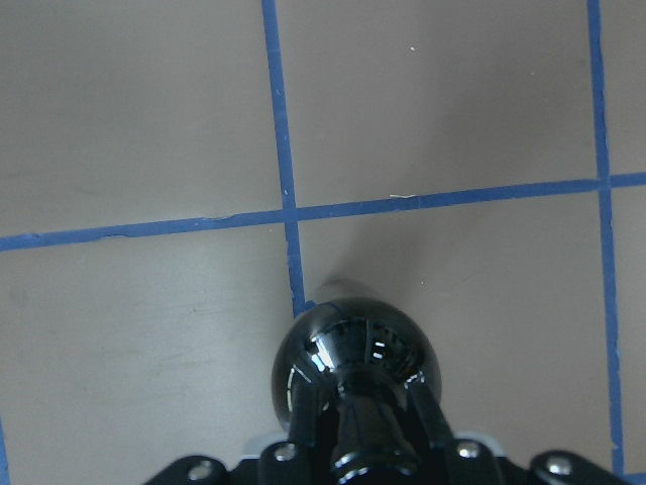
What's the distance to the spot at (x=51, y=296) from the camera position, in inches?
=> Somewhere near 13.9 in.
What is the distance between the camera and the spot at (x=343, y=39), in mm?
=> Somewhere near 346 mm.
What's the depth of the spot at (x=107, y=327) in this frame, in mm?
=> The camera is 355 mm from the spot at (x=107, y=327).
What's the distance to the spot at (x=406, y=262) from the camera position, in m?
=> I'd estimate 0.358 m.
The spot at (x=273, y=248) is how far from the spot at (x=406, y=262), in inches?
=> approx 4.0 in
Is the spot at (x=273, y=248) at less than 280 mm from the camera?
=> nope
